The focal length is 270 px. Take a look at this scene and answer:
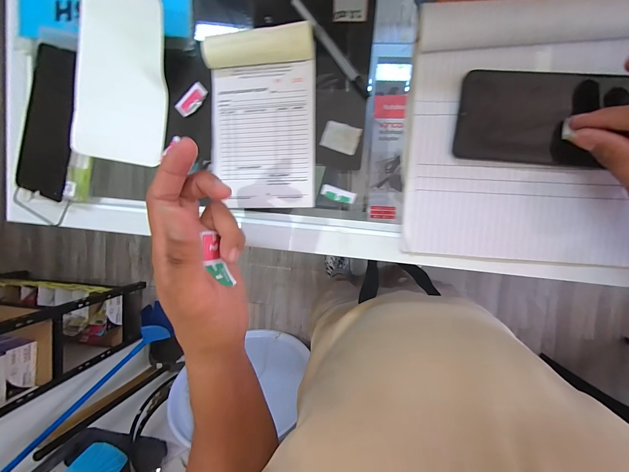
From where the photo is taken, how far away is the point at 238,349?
238 mm

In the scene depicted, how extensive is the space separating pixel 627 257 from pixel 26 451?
1.408 meters

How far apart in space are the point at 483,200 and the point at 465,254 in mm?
53

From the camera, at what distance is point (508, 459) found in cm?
14.6

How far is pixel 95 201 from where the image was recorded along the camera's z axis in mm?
315

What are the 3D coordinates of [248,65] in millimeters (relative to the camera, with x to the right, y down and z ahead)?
(-66, -171, 270)

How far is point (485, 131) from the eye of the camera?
242mm

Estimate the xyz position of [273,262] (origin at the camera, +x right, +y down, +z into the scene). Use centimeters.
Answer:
(-21.1, 13.5, 139.3)

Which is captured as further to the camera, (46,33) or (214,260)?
(46,33)

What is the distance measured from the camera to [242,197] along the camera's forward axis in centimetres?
28.7

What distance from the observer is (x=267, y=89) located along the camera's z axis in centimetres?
27.4

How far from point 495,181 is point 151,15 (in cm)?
36.5

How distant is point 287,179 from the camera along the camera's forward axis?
27.8 cm

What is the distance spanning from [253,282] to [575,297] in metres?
1.505

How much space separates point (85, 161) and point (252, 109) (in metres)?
0.193

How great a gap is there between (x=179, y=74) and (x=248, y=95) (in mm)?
84

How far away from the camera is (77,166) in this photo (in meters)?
0.297

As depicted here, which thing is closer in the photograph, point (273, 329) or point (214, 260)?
point (214, 260)

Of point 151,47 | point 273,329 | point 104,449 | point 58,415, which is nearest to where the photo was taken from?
point 151,47

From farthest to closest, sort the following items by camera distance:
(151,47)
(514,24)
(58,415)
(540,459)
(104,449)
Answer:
(58,415)
(104,449)
(151,47)
(514,24)
(540,459)

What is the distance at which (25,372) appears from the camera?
961 millimetres

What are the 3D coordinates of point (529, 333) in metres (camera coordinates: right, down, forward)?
(0.972, 0.440, 1.221)

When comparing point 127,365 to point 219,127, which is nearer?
point 219,127
